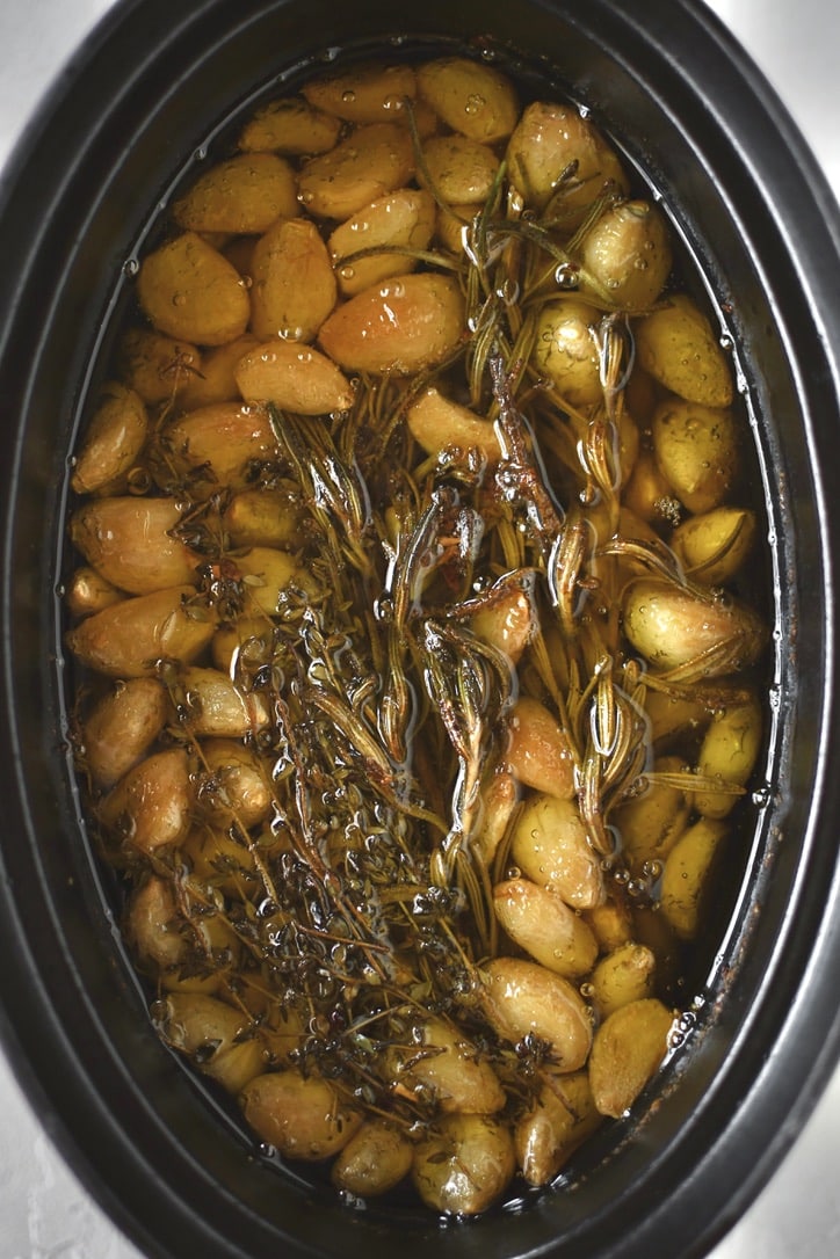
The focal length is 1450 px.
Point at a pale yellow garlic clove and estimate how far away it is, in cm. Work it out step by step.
Location: (143, 632)
Edges: (71, 649), (211, 616)
Span in pixels = sqrt((211 - 71)**2 + (649 - 616)**2) = 144 px
True span ~ 2.9 cm
Distance from the camera = focal length * true span / span in pixels = 1450 * 2.9 / 144 = 29.2 cm
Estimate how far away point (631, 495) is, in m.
0.295
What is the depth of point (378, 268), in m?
0.290
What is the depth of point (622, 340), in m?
0.292
